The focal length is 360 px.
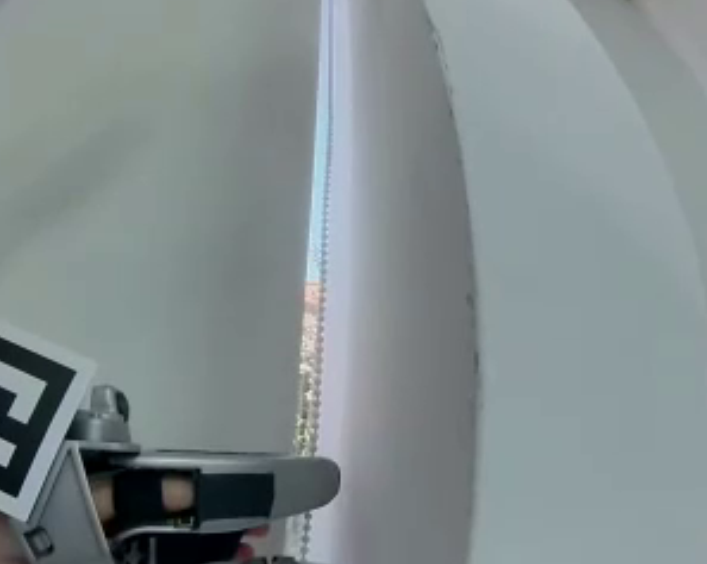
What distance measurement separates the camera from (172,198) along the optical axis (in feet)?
1.114

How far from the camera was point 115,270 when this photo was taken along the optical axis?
0.295m

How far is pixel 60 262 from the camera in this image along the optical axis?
0.932 feet

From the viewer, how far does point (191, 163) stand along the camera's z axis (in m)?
0.363

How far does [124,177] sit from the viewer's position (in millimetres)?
339

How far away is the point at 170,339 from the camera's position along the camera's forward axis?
0.282 meters

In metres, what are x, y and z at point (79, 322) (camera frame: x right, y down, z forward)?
(-0.244, 0.025, 0.266)

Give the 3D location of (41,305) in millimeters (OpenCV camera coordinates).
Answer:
(-288, 6, 263)

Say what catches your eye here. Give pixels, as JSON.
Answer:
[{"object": "thin white bead chain", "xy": [315, 365]}]

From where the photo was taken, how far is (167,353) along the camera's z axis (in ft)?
0.907

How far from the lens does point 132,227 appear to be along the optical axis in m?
0.317
